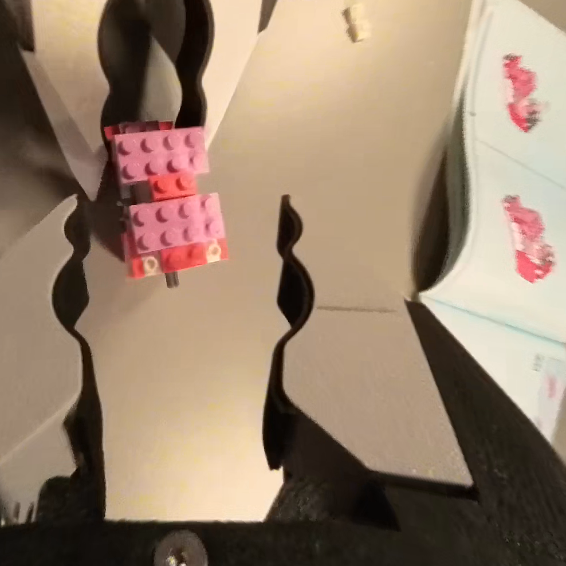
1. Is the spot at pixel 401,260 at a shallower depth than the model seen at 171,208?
No.
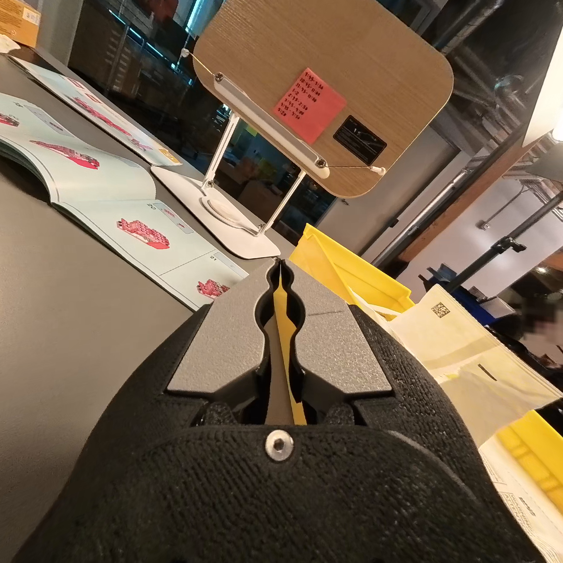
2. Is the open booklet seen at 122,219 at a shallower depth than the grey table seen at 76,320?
No.
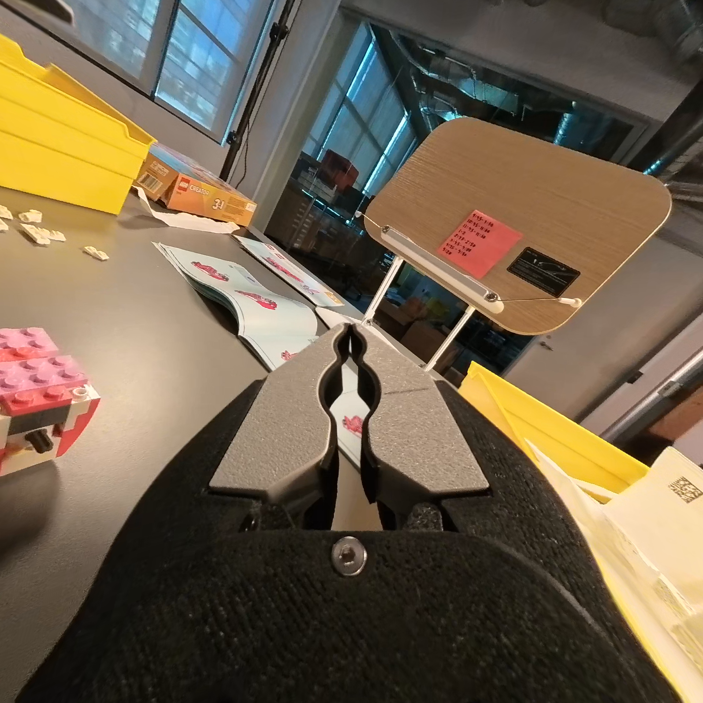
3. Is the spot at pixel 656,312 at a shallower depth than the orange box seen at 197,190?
No.
